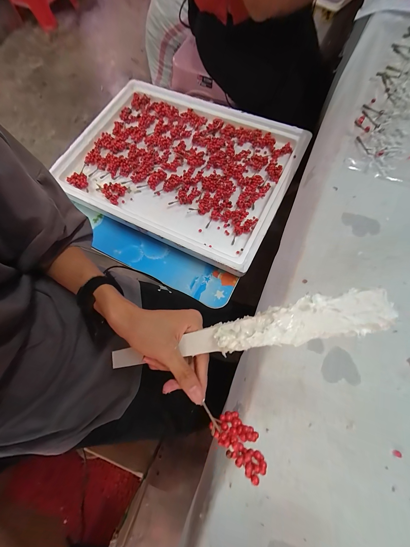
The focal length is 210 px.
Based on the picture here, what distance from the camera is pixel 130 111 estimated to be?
665 millimetres

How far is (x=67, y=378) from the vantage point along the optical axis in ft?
1.066

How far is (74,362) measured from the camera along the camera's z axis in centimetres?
33.3

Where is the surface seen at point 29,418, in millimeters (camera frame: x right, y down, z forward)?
(-253, 209, 302)

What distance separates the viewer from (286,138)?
592mm

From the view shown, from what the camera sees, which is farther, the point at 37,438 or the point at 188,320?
the point at 37,438

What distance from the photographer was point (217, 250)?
487 mm

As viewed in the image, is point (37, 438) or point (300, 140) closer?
point (37, 438)

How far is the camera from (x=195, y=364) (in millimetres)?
236

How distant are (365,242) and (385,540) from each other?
34.2 centimetres

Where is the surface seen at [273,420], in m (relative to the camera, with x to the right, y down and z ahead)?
(0.082, 0.176, 0.250)

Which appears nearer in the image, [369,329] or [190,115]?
[369,329]

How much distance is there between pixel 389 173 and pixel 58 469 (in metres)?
1.201

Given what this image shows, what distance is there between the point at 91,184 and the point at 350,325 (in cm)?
67.0

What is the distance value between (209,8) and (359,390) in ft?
3.124

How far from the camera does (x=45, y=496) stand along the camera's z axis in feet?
2.127

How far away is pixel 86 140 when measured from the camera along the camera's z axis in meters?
0.623

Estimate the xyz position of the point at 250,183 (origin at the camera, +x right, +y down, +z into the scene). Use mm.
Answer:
(119, -233, 546)

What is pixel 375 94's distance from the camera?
385 millimetres

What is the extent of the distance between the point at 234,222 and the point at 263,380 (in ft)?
1.180

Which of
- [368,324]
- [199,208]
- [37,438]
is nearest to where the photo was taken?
[368,324]

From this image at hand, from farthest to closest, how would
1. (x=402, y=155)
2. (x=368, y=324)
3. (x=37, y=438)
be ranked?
(x=402, y=155) → (x=37, y=438) → (x=368, y=324)

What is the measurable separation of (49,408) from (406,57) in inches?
34.62
